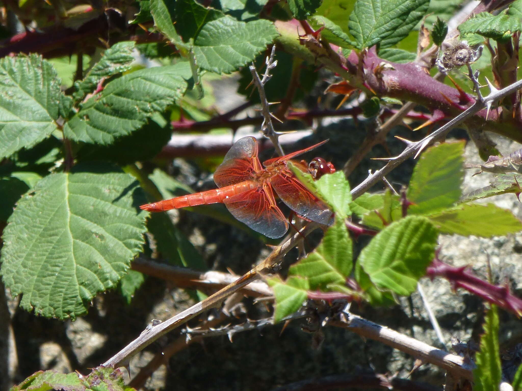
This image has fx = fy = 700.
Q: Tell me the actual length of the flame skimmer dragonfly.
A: 5.7 cm
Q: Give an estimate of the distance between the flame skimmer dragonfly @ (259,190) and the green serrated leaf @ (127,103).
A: 4.5 cm
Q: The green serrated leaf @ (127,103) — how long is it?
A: 3.9 cm
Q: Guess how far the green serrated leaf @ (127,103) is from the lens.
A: 19.3 cm
